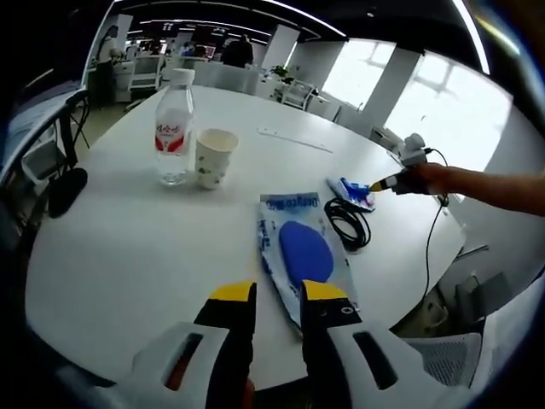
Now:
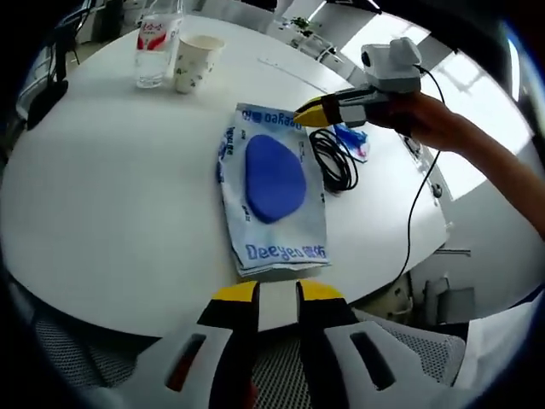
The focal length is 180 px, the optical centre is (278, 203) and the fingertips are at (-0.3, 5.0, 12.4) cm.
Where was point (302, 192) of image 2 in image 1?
[330, 262]
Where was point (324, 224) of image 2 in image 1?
[351, 282]
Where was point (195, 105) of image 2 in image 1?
[224, 201]
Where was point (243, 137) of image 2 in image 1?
[274, 227]
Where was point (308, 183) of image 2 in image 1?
[333, 253]
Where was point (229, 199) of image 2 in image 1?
[279, 285]
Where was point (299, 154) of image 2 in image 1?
[321, 230]
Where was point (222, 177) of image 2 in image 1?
[270, 269]
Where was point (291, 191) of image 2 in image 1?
[322, 264]
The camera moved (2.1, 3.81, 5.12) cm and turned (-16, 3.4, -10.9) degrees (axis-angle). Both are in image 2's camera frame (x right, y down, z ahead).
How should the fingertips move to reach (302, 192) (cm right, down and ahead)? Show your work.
Same point in image 1: (330, 262)
Lens distortion: too large to triangulate
Depth ≈ 20.5 cm
Right of the camera = (x - centre x) × depth / focal length = (302 - 278) × 20.5 / 180 = 2.7 cm
Down from the camera = (y - centre y) × depth / focal length = (192 - 203) × 20.5 / 180 = -1.3 cm
Offset = (right, down, depth) - fingertips = (2.7, -1.3, 20.5) - (-0.3, 5.0, 12.4) = (3.0, -6.3, 8.1) cm
Is that point where the fingertips would close? no
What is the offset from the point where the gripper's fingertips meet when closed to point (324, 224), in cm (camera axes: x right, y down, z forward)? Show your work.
Same point in image 1: (351, 282)
Lens distortion: too large to triangulate
Depth ≈ 19.7 cm
Right of the camera ≈ 5.2 cm
Down from the camera ≈ 2.4 cm
Offset = (right, down, depth) - fingertips = (5.2, 2.4, 19.7) - (-0.3, 5.0, 12.4) = (5.5, -2.6, 7.3) cm
Is that point where the fingertips would close? no
